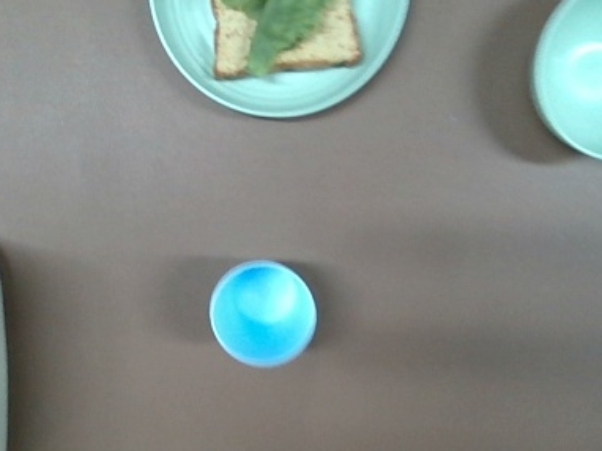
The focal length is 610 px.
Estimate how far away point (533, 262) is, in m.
0.518
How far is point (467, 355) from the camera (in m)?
0.535
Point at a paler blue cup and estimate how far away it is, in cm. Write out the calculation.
Location: (263, 314)
Edge pixels: (210, 313), (315, 313)
Size in the image = 315 - 210 = 105 px
Real size ~ 8.4 cm
Depth = focal length * real size / size in the image = 610 * 8.4 / 105 = 48.8 cm
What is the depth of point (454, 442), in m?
0.549
